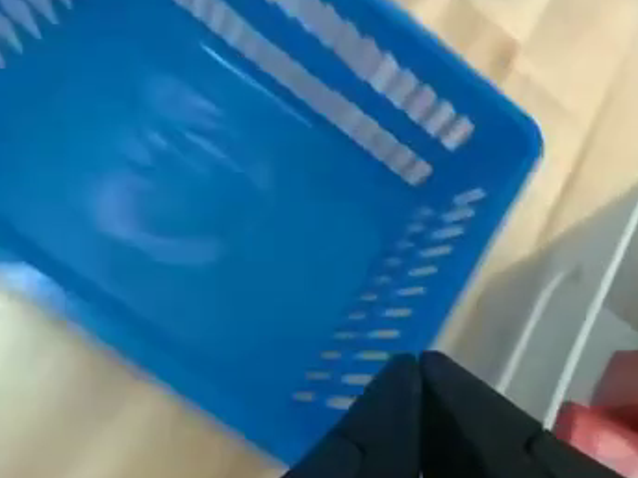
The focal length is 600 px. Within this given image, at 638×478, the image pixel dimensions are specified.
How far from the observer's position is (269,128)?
0.676 feet

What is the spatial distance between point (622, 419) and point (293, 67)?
0.538 ft

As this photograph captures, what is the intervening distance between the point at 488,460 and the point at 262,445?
7.2 cm

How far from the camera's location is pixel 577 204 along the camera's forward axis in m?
0.236

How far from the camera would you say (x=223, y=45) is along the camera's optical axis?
0.677 ft

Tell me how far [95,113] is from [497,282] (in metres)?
0.142

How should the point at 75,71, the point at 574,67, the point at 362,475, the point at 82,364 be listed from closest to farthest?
the point at 362,475 → the point at 82,364 → the point at 75,71 → the point at 574,67

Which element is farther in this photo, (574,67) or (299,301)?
(574,67)

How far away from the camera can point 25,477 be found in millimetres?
162

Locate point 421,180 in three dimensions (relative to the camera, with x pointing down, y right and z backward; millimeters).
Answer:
(-19, 35, -201)

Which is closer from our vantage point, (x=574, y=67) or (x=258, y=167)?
(x=258, y=167)

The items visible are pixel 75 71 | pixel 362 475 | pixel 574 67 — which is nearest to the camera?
pixel 362 475

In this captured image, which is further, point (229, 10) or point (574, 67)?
point (574, 67)

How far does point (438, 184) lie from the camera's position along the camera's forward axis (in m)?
0.195

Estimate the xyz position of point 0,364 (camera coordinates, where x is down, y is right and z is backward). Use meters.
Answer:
(0.034, -0.086, -0.169)

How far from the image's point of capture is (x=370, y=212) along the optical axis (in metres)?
0.207

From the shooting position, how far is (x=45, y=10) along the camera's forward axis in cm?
19.0

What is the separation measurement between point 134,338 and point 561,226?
0.172m

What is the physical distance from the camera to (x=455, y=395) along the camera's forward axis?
0.083 m

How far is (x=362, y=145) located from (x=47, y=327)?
112 millimetres

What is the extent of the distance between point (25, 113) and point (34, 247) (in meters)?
0.042

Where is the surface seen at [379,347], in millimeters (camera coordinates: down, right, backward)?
(30, 17, -166)

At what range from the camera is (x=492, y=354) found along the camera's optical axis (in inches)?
6.65
